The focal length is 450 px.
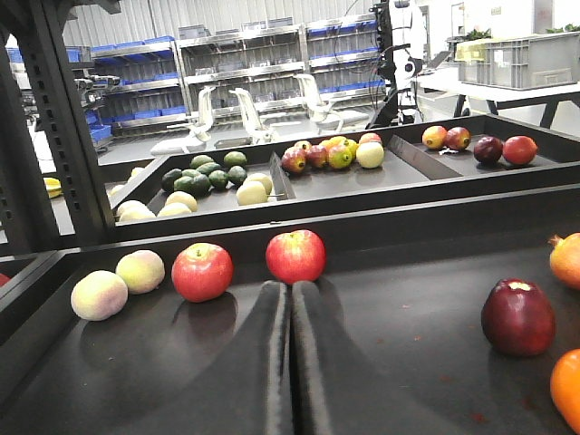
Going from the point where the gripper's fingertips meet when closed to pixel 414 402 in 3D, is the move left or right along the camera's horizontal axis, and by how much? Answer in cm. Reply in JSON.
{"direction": "right", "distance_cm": 1.9}

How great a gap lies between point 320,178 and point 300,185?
0.073m

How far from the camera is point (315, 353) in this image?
0.267ft

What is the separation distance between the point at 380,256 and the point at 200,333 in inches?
13.59

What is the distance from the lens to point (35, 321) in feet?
2.259

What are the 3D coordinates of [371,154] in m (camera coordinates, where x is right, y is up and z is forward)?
(0.247, 0.151, 1.334)

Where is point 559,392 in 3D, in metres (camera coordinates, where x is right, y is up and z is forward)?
(0.249, -0.173, 0.415)

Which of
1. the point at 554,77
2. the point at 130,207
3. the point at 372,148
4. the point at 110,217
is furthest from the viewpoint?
the point at 554,77

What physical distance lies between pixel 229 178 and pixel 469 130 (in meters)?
0.863

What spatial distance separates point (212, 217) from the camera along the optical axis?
936mm

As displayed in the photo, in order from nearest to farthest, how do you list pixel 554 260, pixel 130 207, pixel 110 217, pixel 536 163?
pixel 554 260 → pixel 110 217 → pixel 130 207 → pixel 536 163

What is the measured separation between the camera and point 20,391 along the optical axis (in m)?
0.581

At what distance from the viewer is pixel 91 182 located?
86.5 cm

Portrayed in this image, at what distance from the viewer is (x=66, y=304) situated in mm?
771

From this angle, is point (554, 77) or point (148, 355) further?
point (554, 77)

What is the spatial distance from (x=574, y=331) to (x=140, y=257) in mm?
653

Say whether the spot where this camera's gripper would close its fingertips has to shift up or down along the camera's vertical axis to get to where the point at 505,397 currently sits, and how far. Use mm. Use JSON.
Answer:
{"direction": "down", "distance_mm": 168}

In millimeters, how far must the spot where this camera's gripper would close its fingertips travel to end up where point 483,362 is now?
480

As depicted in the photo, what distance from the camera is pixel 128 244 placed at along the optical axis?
0.842 meters

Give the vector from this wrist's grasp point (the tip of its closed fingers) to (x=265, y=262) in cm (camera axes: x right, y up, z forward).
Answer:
(-4.4, -7.9, 72.6)

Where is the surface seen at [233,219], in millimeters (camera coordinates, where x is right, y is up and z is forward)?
(-115, -31, 938)

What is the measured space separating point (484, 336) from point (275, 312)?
54.2 cm

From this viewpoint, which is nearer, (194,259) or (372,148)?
(194,259)

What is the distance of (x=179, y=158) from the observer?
1.600m

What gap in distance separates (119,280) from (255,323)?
0.695 metres

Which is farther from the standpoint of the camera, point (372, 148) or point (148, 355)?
point (372, 148)

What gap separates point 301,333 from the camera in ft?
0.299
